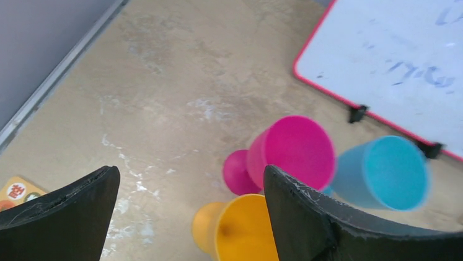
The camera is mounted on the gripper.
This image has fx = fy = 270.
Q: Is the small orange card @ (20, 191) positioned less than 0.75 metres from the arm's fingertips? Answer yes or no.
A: Yes
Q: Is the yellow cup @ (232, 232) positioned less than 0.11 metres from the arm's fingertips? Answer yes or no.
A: No
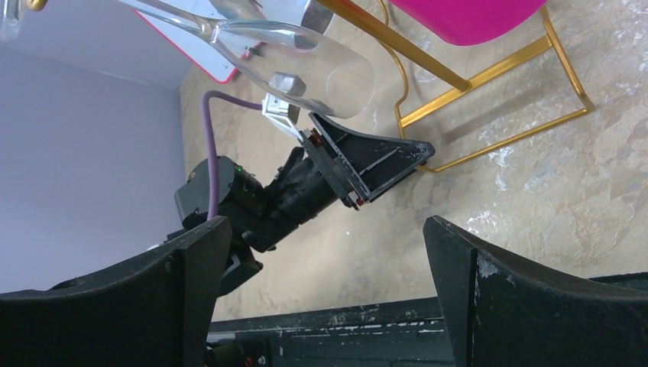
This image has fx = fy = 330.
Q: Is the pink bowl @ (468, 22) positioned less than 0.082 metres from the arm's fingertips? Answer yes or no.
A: No
